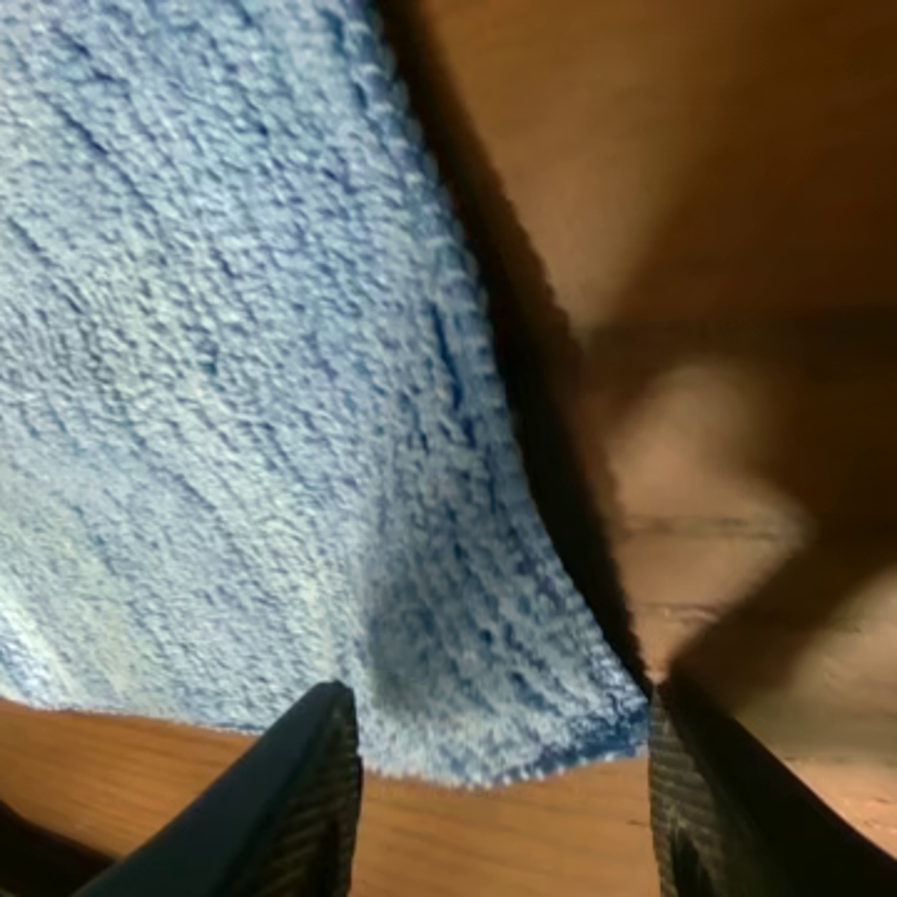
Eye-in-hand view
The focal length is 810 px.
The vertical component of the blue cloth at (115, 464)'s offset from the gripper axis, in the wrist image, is 1.8 cm up.
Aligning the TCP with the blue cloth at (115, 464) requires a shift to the left.
